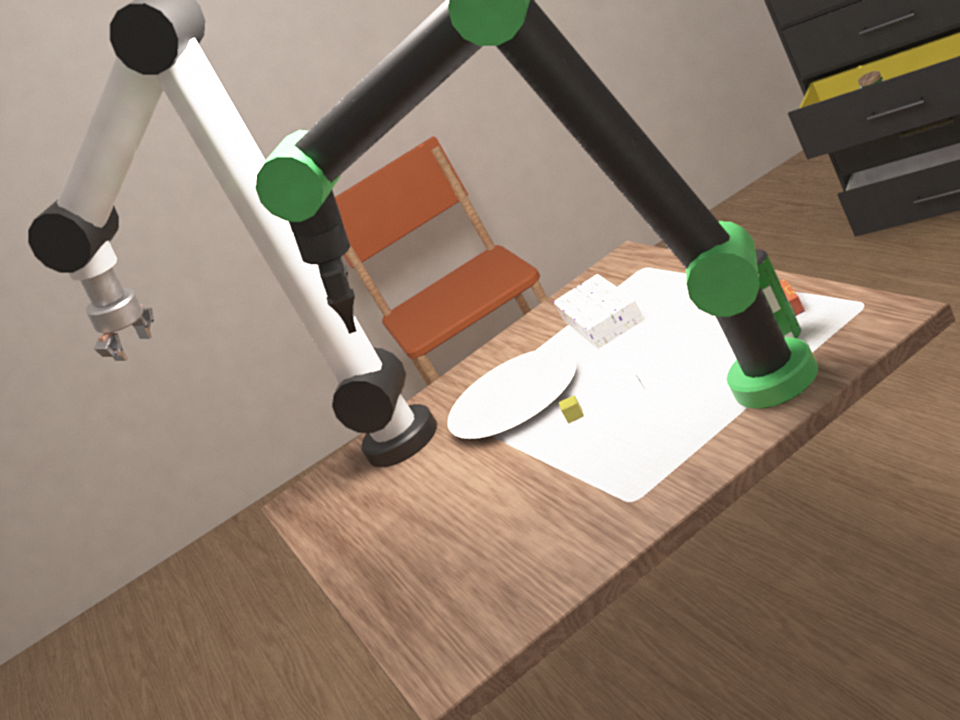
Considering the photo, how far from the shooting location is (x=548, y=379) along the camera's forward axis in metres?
1.89

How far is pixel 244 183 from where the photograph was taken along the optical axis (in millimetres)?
1734

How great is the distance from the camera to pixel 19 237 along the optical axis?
364.9 centimetres

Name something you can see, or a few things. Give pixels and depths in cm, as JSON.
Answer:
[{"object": "block", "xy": [571, 409], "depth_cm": 173.0}]

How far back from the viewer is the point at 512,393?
191.4 cm

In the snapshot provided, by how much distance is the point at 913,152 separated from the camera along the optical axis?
3385mm

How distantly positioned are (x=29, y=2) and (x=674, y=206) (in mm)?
2730

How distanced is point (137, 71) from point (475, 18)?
22.78 inches

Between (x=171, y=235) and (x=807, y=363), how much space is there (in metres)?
2.71

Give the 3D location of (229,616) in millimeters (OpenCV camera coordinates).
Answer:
(-747, 765, 3494)

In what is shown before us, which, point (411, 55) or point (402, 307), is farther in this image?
point (402, 307)

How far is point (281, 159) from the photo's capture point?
144.9 cm

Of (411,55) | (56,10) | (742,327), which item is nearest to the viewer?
(411,55)

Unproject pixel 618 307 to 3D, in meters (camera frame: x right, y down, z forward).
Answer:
(0.224, -0.085, 1.895)

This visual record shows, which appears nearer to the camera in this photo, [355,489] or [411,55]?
[411,55]

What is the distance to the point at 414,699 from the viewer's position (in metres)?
1.37

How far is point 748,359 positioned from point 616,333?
0.41 m

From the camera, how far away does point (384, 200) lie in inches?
137.84
